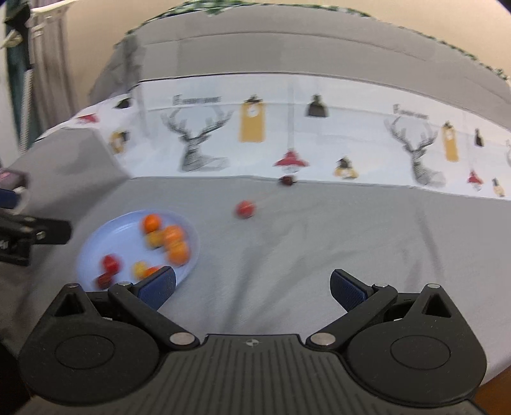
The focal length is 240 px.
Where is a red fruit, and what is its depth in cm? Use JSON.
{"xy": [245, 209], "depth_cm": 42.5}
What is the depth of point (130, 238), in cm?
36.8
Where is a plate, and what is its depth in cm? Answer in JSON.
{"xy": [105, 236], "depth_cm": 35.8}
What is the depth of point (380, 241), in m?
0.374
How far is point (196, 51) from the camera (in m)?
0.537
